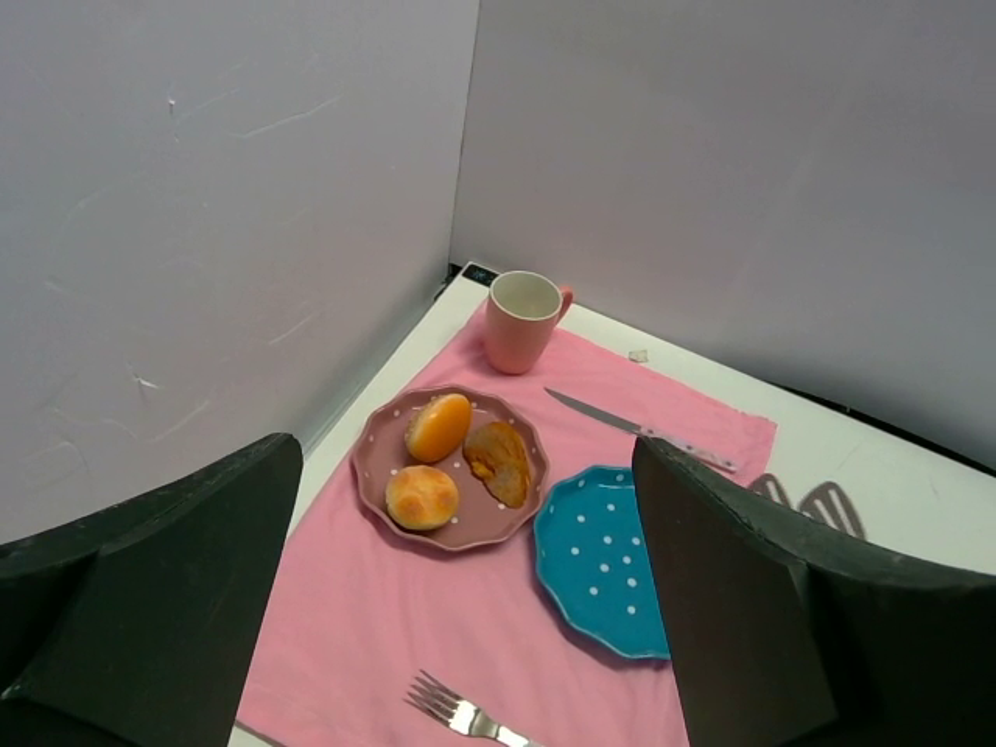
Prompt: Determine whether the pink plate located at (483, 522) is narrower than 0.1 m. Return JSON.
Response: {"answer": false}

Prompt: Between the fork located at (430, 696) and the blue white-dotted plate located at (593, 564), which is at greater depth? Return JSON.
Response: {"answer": "blue white-dotted plate"}

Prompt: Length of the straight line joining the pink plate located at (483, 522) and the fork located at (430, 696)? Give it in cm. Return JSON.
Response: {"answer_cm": 16.1}

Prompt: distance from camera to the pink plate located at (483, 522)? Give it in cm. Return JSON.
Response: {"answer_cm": 58.7}

